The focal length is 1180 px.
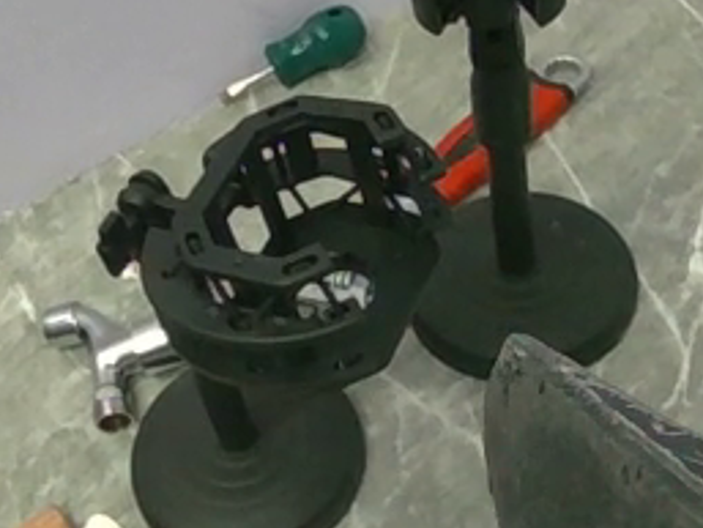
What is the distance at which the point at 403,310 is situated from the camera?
394 millimetres

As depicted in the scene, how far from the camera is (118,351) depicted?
58.8cm

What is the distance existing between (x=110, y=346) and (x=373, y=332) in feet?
0.809

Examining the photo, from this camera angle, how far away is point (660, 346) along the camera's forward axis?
568 mm

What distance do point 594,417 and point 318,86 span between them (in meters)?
0.617

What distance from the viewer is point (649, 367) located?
560 mm

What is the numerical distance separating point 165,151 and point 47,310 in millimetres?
138

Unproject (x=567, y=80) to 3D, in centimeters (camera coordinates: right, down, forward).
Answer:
(11.8, -10.4, 68.3)

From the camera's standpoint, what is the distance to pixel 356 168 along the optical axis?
406mm

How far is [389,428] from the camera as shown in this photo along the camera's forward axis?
0.559 metres

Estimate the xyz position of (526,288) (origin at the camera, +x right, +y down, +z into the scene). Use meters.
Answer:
(0.080, 0.011, 0.578)

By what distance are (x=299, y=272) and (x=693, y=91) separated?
1.272ft

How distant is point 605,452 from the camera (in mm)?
112

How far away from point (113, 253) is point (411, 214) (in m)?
0.105

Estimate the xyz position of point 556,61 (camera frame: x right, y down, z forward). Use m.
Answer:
(0.114, -0.116, 0.692)

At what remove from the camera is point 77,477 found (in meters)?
0.567

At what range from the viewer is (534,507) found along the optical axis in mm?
133

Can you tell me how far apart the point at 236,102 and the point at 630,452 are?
0.631 meters
